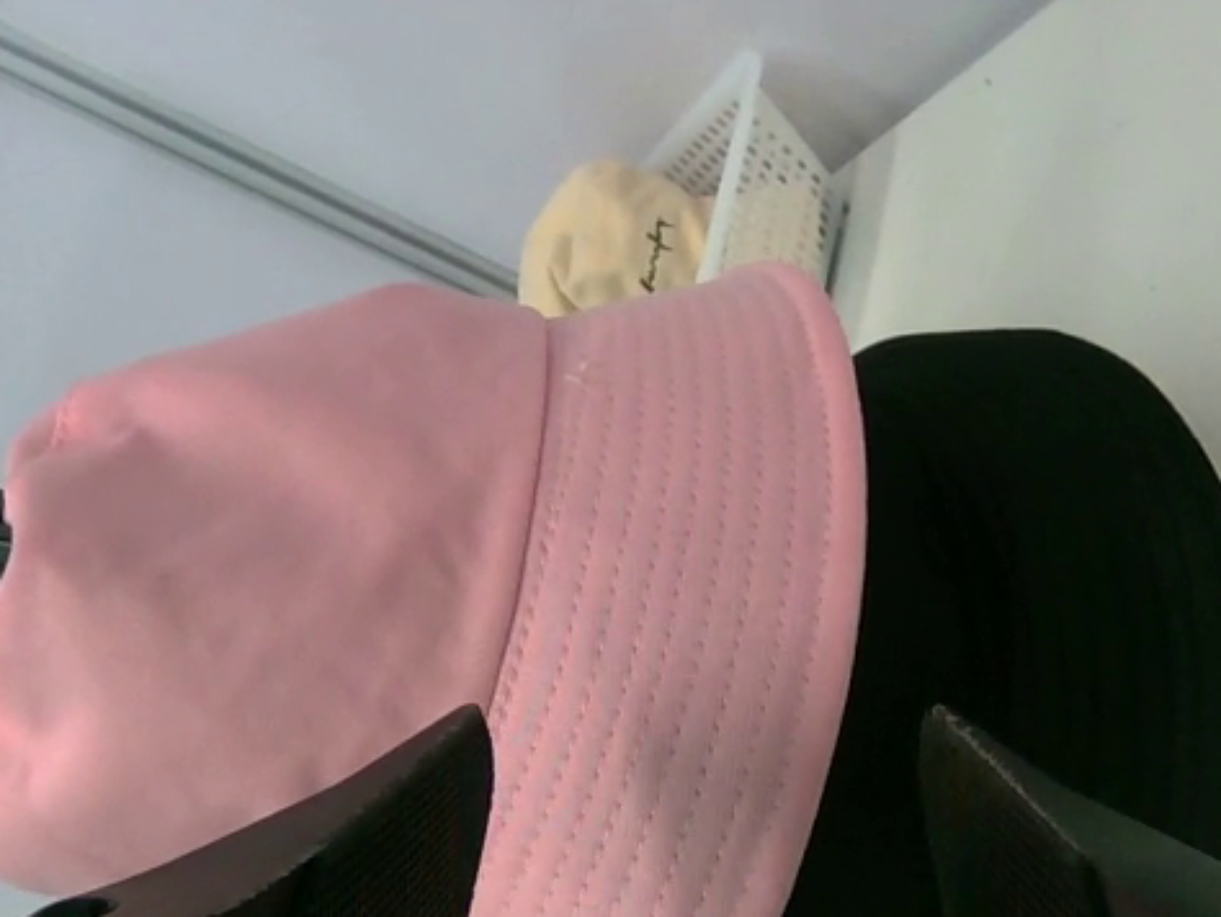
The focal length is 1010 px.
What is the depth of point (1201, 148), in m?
0.407
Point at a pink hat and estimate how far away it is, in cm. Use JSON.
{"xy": [331, 526], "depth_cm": 18.5}
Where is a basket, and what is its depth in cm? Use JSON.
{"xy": [753, 217], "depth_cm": 58.6}
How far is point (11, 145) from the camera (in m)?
0.770
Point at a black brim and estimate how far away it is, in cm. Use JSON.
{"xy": [1057, 575], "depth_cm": 20.6}
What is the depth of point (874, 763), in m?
0.200
